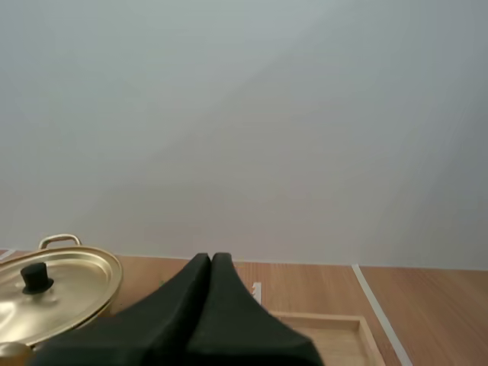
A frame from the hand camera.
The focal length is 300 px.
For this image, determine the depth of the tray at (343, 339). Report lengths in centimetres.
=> 34
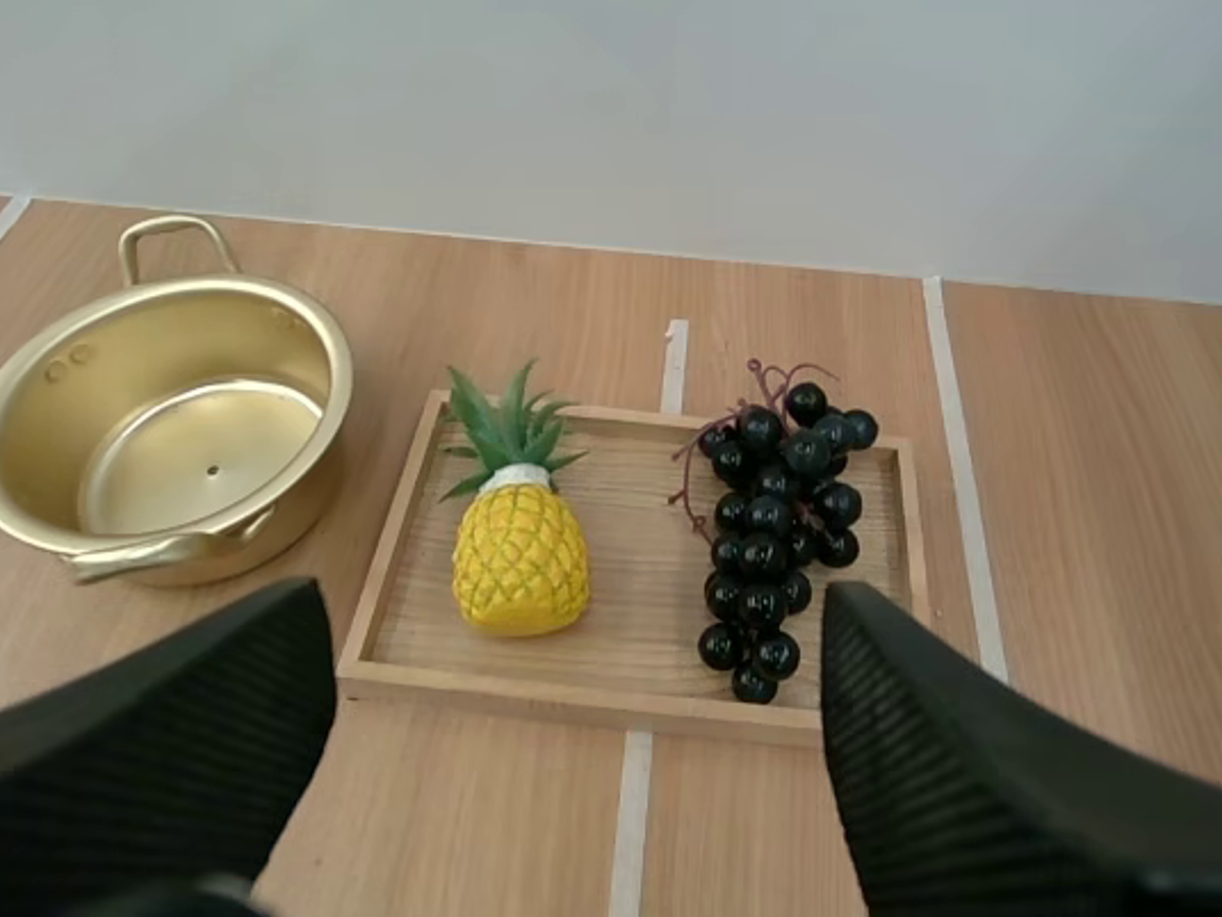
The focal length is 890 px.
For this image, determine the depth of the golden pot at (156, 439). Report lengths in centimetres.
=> 46
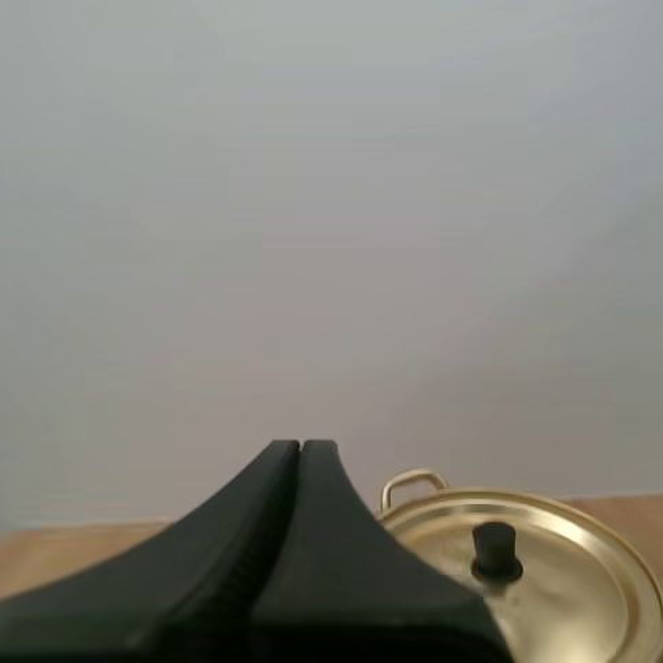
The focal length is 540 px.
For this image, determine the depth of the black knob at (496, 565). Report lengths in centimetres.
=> 29
